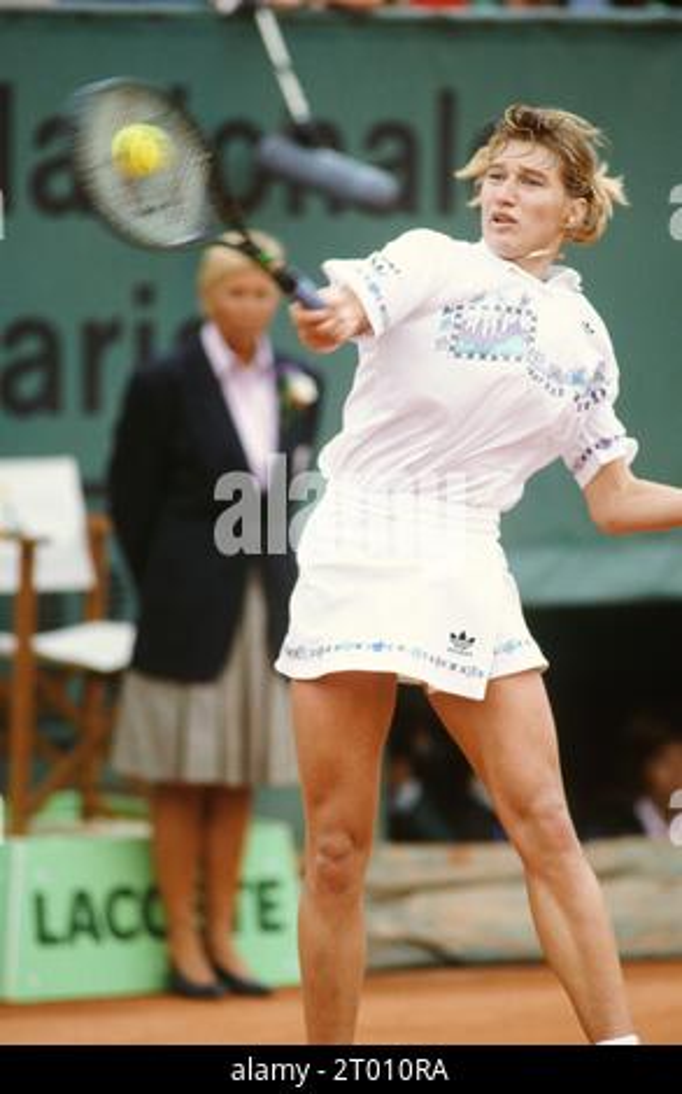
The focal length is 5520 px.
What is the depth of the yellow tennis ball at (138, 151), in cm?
964.8
